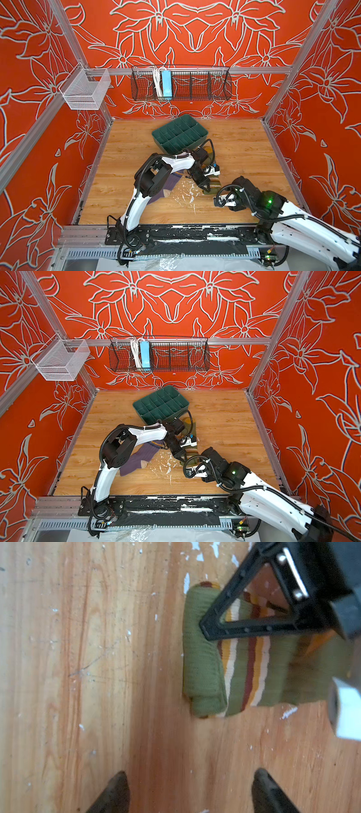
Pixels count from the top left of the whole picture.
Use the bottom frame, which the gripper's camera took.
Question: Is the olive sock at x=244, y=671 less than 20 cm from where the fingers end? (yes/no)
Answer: yes

